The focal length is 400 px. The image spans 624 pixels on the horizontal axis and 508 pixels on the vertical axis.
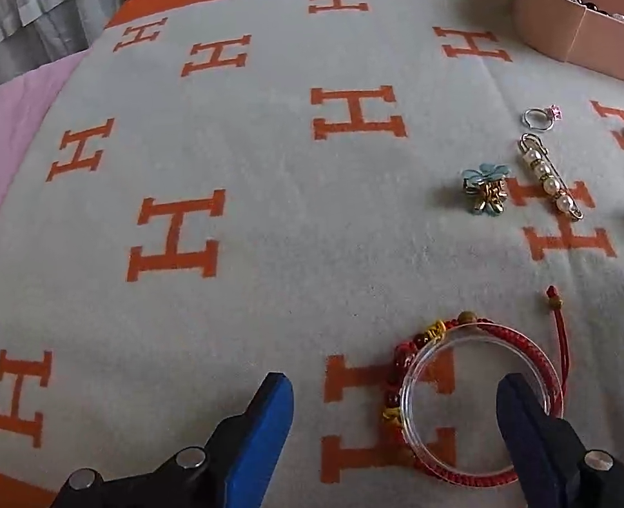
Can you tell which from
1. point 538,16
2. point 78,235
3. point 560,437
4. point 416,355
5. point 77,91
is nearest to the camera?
point 560,437

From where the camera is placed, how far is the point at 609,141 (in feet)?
0.570

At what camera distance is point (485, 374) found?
125 millimetres

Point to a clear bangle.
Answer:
(425,450)

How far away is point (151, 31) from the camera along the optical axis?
0.289m

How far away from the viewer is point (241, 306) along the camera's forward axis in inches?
5.90

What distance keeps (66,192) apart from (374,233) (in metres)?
0.180

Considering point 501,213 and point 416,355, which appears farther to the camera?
point 501,213

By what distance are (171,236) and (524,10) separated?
27.2 centimetres

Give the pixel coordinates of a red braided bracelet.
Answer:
(431, 347)

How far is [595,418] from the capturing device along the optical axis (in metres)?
0.108

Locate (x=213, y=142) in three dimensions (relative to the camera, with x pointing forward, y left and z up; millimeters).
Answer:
(198, 53, 58)

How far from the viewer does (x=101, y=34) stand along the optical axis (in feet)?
1.027

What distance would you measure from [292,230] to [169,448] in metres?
0.099

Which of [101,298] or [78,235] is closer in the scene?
[101,298]

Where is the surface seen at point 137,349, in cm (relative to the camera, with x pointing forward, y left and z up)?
(14.7, 7.2, -3.7)

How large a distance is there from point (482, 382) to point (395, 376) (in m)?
0.031

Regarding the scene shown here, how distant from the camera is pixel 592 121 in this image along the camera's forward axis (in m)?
0.182

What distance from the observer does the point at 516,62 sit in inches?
8.41
